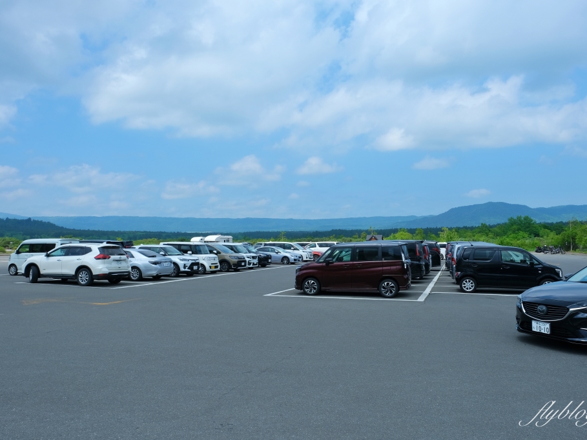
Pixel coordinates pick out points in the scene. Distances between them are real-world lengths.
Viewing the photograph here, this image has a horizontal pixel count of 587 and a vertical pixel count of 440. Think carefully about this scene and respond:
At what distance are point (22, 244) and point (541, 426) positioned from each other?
25159 millimetres

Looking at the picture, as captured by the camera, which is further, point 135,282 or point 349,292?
point 135,282

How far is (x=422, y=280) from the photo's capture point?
22542mm

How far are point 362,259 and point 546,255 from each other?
56447 millimetres

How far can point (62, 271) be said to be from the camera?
65.9 feet

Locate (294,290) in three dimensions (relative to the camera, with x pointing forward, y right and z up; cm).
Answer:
(1801, 3, -252)

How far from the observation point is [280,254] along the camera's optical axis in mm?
39509

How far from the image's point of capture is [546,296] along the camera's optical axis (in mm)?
8336

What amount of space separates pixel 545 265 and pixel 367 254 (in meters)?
6.28

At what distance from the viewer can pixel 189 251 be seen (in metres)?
27.7

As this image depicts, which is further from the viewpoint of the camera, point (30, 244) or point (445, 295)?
point (30, 244)

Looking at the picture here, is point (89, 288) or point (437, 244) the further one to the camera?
point (437, 244)

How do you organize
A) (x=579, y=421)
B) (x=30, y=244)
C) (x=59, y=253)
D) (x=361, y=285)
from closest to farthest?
(x=579, y=421) < (x=361, y=285) < (x=59, y=253) < (x=30, y=244)

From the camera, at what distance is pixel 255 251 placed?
3386 centimetres

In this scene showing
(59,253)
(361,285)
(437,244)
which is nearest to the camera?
(361,285)

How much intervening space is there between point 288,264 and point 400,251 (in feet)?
73.8

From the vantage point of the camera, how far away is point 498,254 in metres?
17.2

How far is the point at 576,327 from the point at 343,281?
887 centimetres

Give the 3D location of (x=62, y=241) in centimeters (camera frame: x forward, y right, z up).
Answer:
(2376, -1072, -101)

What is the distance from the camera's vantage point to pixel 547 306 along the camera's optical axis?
26.8ft

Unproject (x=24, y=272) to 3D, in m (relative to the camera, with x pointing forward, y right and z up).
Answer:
(21.22, -11.14, -2.18)

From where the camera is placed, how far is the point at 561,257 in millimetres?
58160

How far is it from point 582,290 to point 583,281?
33.1 inches
